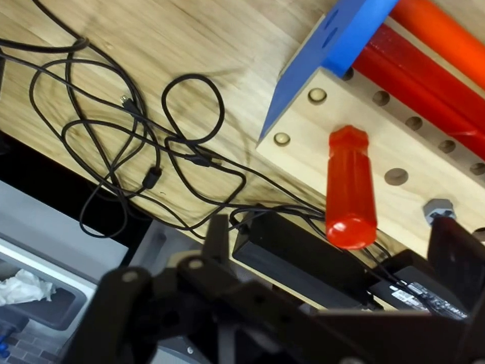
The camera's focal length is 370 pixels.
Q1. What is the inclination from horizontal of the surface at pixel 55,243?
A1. 88 deg

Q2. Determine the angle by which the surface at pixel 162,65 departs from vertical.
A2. 90 deg

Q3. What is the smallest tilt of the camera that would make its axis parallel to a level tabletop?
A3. 48 deg

